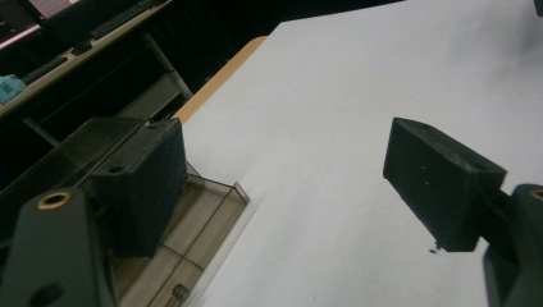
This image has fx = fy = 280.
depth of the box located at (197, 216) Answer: Around 0.291 m.
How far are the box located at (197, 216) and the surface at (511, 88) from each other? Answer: Around 0.323 m, point to point.
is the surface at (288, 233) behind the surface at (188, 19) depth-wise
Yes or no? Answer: no
